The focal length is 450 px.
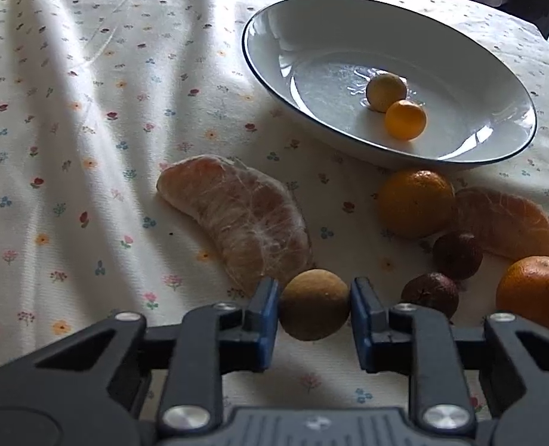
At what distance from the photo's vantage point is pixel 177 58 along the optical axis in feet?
1.01

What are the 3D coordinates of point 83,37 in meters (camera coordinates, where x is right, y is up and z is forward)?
(-0.159, 0.146, 0.314)

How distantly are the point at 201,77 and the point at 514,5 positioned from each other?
114.2cm

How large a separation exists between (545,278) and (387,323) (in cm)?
12.1

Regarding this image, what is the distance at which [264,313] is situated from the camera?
11.1cm

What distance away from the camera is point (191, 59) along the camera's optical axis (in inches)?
12.00

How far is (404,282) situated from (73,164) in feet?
0.59

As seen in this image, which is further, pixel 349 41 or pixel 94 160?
pixel 349 41

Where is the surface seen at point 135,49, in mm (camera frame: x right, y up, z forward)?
(-109, 129, 309)

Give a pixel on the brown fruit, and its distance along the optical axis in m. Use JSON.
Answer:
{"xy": [314, 304], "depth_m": 0.131}

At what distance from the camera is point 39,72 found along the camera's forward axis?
0.27 m

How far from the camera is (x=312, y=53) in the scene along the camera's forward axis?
31.6 centimetres

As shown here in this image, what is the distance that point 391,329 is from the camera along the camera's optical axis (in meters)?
0.10

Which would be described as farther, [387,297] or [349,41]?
[349,41]

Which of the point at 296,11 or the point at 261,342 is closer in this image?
the point at 261,342

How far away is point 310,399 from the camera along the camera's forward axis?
16.7cm

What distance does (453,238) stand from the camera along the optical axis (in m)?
0.21

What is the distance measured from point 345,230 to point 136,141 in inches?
5.04
